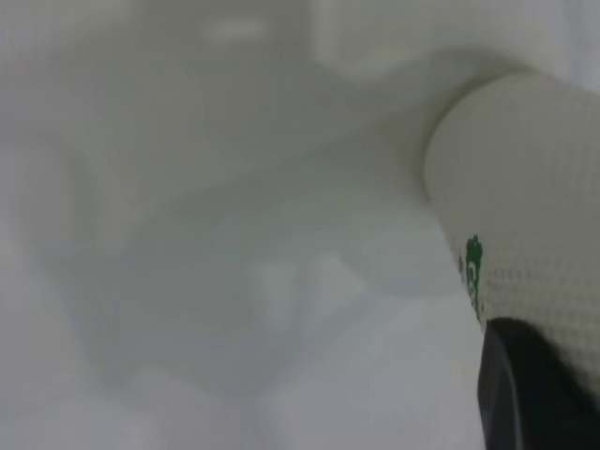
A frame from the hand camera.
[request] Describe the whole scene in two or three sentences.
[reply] A whitish, rounded object with a dotted texture and a small green marking comes in from the right, with a black gripper finger against it at the lower right. Behind it is a glossy, pale grey-white surface with soft shadows and blurry reflections. Nothing else can be made out clearly.
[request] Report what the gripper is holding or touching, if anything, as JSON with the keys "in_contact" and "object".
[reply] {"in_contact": true, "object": "whitish rounded object with a dotted texture and a small green marking"}
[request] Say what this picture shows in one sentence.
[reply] The picture is a blurry close-up of an off-white, textured object with a green mark beside a black gripper finger, in front of a shiny pale surface.
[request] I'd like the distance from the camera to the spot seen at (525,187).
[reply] 13.7 centimetres
